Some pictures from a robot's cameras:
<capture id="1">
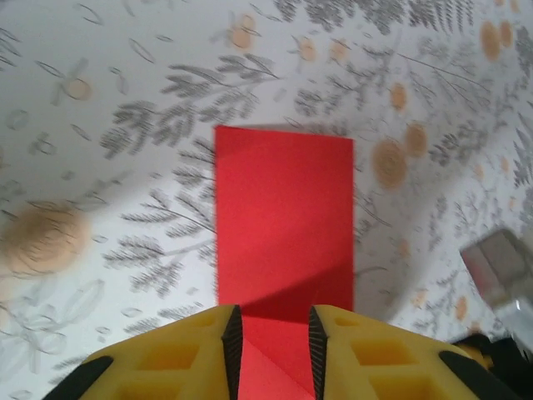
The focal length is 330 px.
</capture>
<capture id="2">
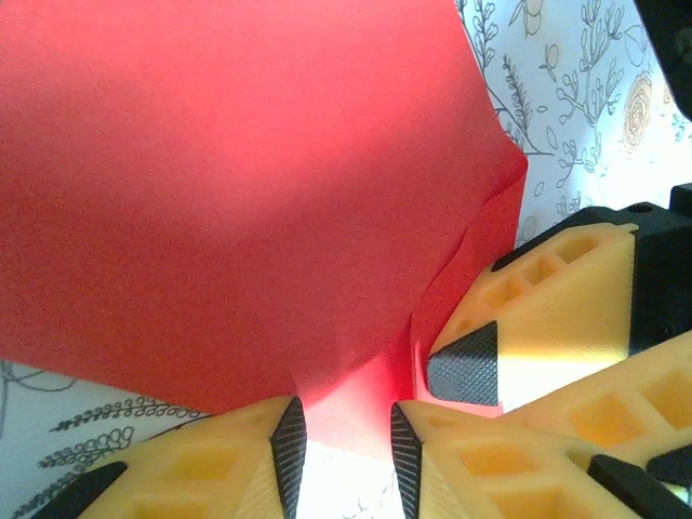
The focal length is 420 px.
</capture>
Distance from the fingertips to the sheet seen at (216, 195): fifty-six millimetres.
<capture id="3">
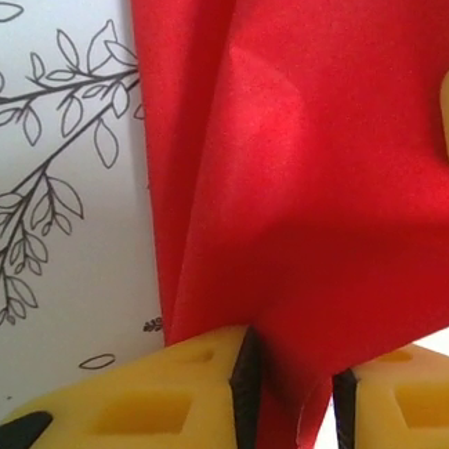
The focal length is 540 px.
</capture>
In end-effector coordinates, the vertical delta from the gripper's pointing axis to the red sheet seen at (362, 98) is forty-two millimetres up.
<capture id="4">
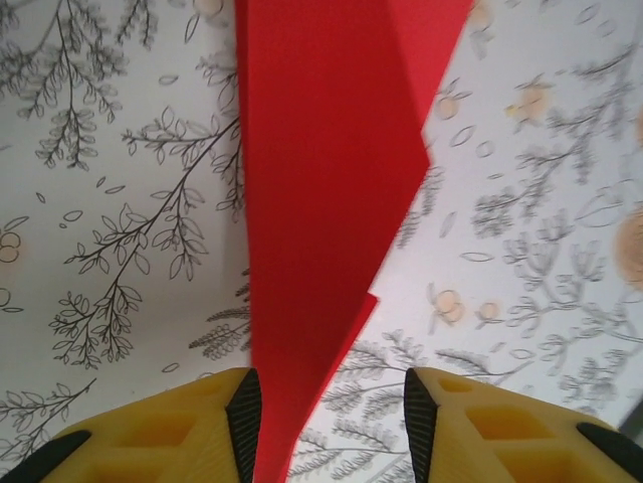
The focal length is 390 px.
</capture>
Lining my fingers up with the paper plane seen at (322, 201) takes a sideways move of three millimetres left.
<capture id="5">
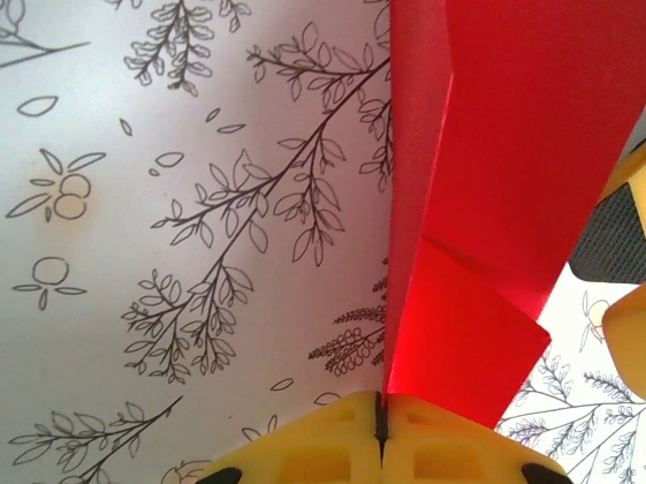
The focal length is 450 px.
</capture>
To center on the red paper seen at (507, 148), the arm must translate right.
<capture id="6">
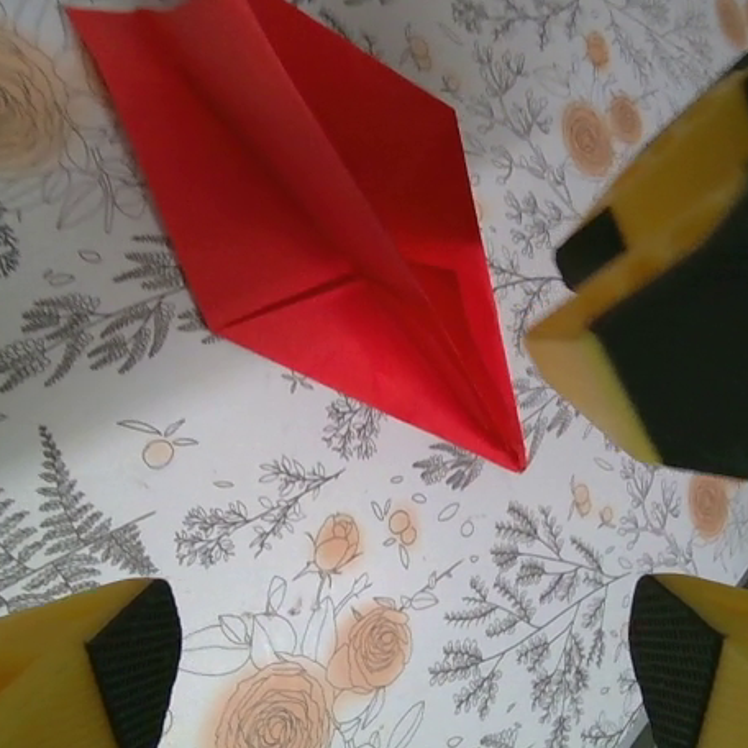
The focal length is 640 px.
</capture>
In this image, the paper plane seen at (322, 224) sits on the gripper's left.
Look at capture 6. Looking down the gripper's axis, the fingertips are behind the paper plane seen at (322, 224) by one hundred forty millimetres.
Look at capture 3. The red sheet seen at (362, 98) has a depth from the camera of eighty-five millimetres.
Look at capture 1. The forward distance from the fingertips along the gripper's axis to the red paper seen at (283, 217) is one hundred millimetres.
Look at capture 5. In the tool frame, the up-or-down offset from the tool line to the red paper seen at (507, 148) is forty-six millimetres up.
